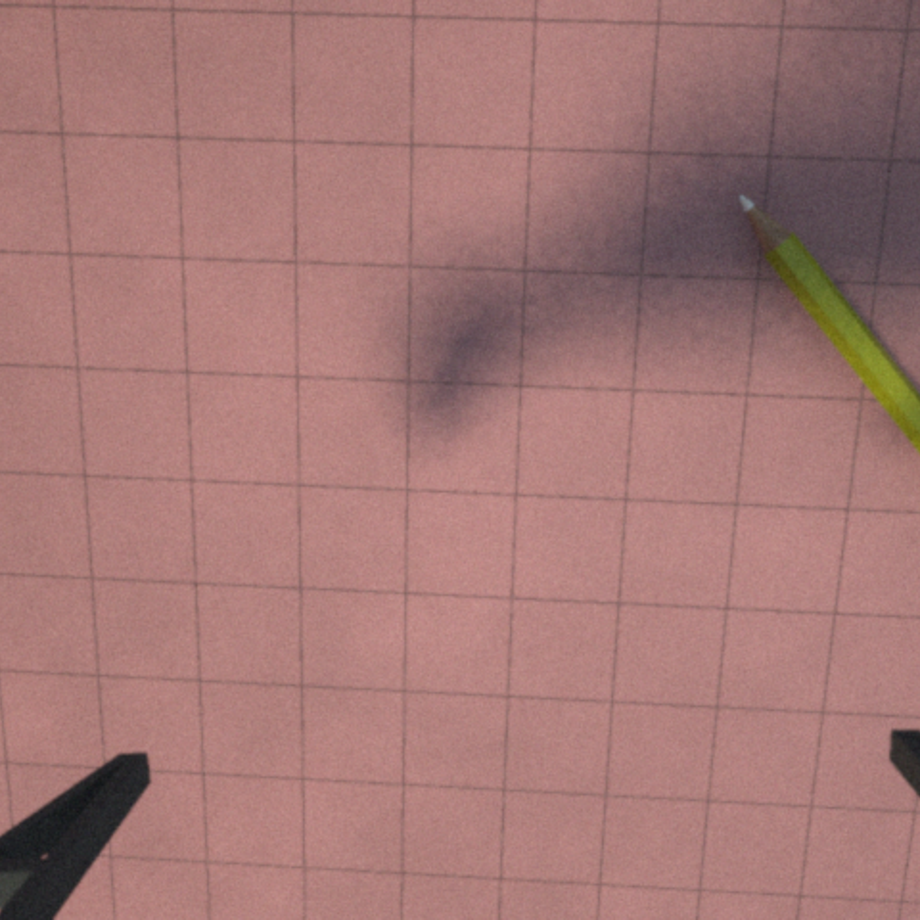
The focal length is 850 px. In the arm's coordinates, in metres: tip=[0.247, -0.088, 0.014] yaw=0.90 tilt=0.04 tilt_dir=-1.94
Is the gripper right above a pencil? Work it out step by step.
Pencil: pixel (915, 416)
Spot straight below the gripper: (526, 544)
Error right in the picture ≈ 0.087 m
Error up in the picture ≈ 0.030 m
Picture right, in the arm's axes = (cos(yaw), sin(yaw)) = (cos(0.90), sin(0.90)) = (0.622, 0.783)
Picture up, in the arm's axes = (-sin(yaw), cos(yaw)) = (-0.783, 0.622)
Move = error right * picture right + error up * picture up = 0.087 * (0.622, 0.783) + 0.030 * (-0.783, 0.622) = (0.031, 0.087) m
New position = tip + move = (0.247, -0.088) + (0.031, 0.087) = (0.278, -0.001) m
Distance to move = sqrt(0.031^2 + 0.087^2) = 0.092 m
Lined up (within 0.02 m)? 0.092 >= 0.02, so no
